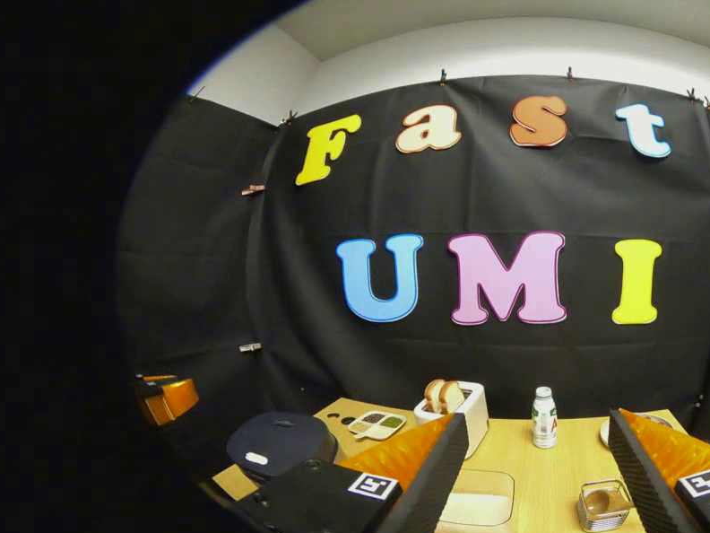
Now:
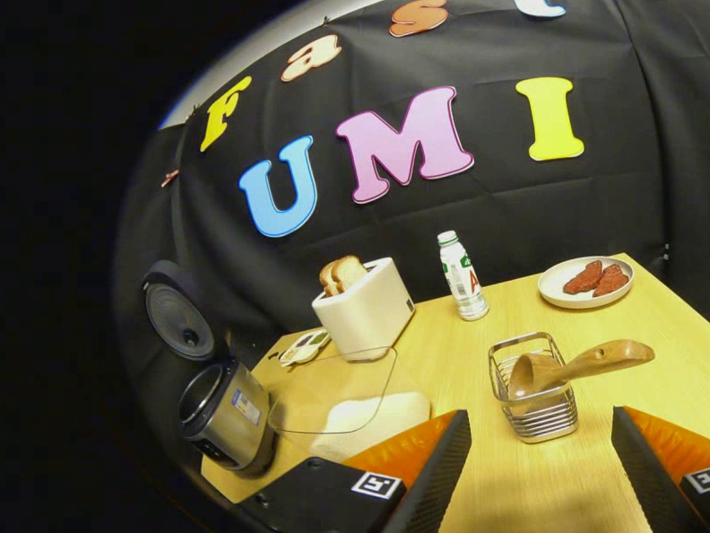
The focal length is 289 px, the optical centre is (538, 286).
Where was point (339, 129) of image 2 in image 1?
[451, 243]
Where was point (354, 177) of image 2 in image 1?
[457, 297]
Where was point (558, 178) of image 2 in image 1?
[629, 340]
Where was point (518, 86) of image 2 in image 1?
[617, 246]
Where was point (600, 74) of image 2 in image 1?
[686, 237]
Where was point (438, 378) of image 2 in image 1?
[519, 488]
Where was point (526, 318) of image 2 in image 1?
[587, 454]
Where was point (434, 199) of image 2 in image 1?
[522, 338]
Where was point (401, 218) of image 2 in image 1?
[490, 347]
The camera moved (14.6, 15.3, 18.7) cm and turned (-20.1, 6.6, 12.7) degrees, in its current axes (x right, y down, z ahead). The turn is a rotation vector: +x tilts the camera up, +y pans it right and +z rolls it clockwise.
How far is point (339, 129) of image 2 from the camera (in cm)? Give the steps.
In image 1: (451, 243)
Lens distortion: too large to triangulate
Depth by eye ≈ 56.7 cm
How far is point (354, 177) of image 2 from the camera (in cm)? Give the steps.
In image 1: (457, 297)
Lens distortion: too large to triangulate
Depth by eye ≈ 64.5 cm
